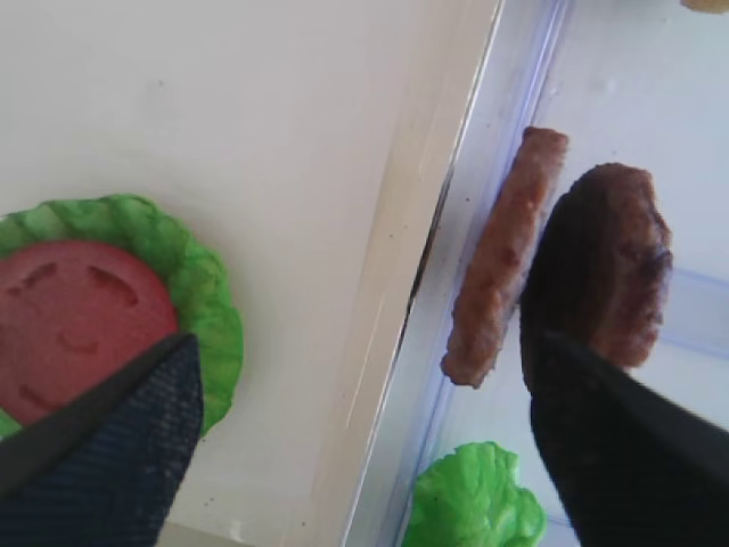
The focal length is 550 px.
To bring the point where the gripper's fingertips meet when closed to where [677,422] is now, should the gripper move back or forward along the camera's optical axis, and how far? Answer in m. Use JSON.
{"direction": "back", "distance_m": 0.040}

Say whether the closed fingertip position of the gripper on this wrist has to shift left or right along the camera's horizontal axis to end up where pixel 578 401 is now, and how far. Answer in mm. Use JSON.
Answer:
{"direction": "right", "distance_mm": 38}

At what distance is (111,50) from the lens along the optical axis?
239 mm

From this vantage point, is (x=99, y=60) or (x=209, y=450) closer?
(x=99, y=60)

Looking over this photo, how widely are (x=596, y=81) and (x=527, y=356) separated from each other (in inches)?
4.74

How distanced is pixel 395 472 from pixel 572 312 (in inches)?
4.99

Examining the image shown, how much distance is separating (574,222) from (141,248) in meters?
0.169

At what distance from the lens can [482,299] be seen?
157 mm

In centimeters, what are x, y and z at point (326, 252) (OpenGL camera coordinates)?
(-1.9, 0.1, -24.8)

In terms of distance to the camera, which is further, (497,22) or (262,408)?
(262,408)

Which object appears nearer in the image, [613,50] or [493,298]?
[493,298]

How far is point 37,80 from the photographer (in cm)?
24.2

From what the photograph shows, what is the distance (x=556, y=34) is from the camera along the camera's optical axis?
236 millimetres

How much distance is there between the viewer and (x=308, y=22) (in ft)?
0.771

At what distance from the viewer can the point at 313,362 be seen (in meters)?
0.255

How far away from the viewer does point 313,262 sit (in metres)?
0.249

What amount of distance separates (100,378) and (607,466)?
0.203 m

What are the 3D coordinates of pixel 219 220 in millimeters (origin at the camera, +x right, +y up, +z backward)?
(-66, 15, -248)

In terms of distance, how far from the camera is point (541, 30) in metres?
0.236

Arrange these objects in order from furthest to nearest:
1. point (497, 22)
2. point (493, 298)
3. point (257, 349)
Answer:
point (257, 349)
point (497, 22)
point (493, 298)

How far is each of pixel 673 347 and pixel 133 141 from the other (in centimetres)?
25.4

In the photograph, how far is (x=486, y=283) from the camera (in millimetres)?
156

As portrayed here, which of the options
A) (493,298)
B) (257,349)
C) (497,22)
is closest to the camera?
(493,298)

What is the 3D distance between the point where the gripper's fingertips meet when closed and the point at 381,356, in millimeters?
132

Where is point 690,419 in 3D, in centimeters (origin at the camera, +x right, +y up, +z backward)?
(4.9, -2.5, -8.5)

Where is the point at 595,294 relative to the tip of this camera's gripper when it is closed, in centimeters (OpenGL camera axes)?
(6.8, 1.3, -4.4)

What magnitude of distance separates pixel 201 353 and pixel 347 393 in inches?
2.69
